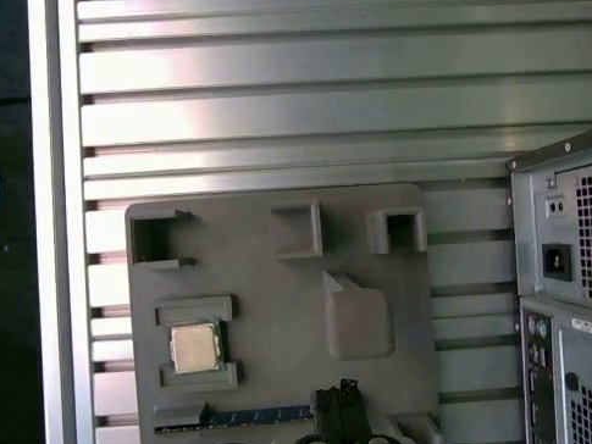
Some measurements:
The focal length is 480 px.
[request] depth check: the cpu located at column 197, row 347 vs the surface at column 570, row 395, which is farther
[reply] the cpu located at column 197, row 347
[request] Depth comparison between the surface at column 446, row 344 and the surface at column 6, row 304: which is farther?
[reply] the surface at column 6, row 304
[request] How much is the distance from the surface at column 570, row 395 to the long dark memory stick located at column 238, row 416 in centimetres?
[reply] 21.6 centimeters
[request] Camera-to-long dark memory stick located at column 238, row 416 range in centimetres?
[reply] 34.0 centimeters
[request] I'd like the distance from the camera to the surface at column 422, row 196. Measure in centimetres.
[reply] 36.0 centimeters
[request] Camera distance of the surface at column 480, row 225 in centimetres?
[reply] 36.0 centimeters
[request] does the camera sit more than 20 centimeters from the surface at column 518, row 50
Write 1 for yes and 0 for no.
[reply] 1
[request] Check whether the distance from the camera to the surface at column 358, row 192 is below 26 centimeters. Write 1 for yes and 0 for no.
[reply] 0
